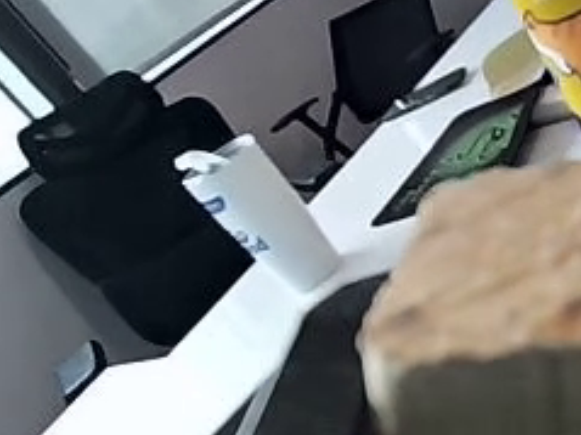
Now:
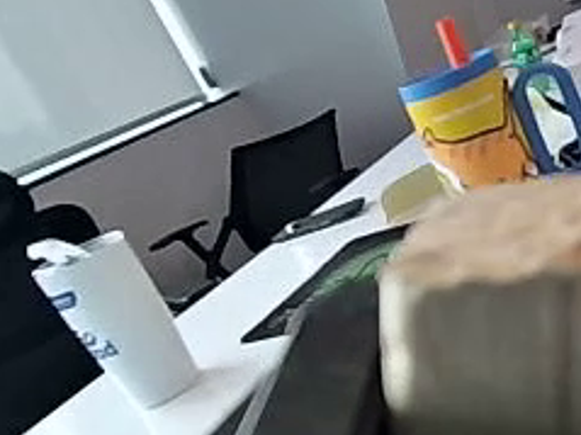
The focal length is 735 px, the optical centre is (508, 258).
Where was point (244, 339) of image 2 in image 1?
[374, 222]
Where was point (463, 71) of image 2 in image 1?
out of view
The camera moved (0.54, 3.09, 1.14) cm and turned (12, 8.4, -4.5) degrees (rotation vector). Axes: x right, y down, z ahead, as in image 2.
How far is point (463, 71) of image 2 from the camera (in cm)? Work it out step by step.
In image 1: out of view, so can't triangulate
Depth by eye ≈ 55.3 cm
